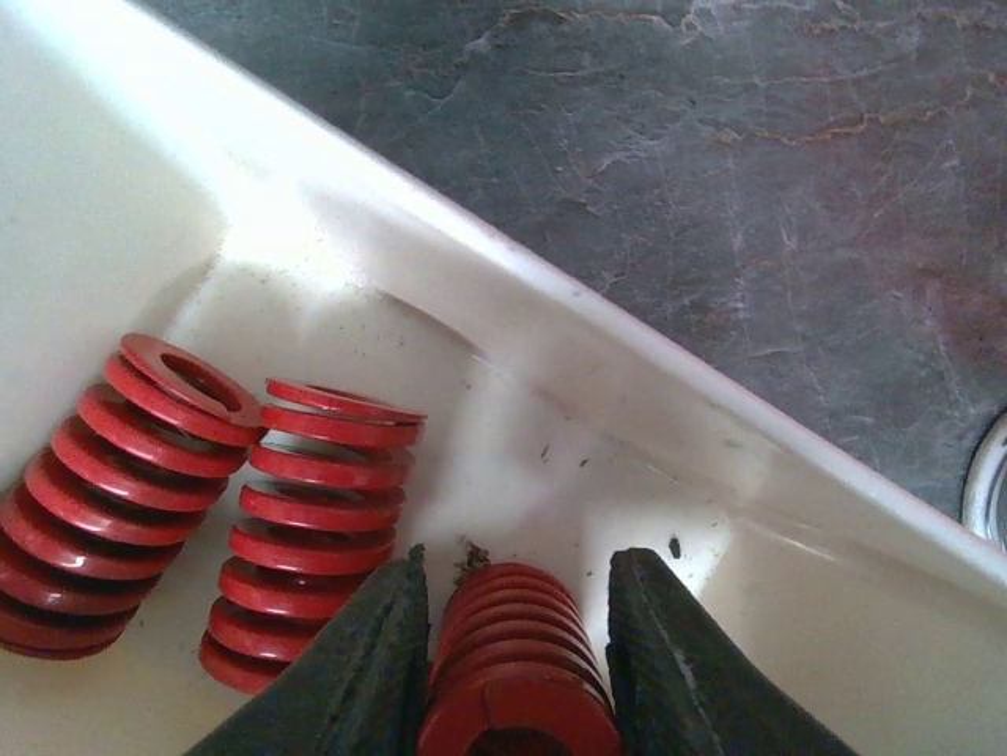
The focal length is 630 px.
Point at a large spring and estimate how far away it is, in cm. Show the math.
Pixel: (103, 511)
Edges: (36, 455), (174, 555)
Size in the image = √((174 - 36)² + (555 - 455)²) = 170 px
Real size ≈ 2.9 cm
Distance from the camera = focal length × real size / size in the image = 630 × 2.9 / 170 = 10.7 cm
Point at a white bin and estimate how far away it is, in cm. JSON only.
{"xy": [183, 205], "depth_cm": 11.0}
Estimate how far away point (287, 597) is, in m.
0.103
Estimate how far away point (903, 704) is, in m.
0.081
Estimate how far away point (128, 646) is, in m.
0.133
